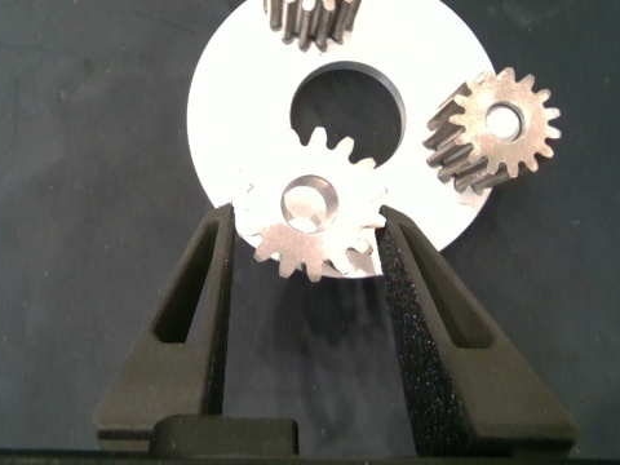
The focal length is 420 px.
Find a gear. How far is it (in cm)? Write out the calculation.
Pixel: (490, 127)
Opposite edges: (471, 81), (509, 177)
Span in pixels = sqrt((509 - 471)**2 + (177 - 81)**2) = 103 px
Physical span ~ 3.9 cm
Depth = focal length * physical span / span in pixels = 420 * 3.9 / 103 = 15.9 cm
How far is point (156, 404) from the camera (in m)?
0.066
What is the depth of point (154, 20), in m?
0.192
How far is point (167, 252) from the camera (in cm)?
18.2
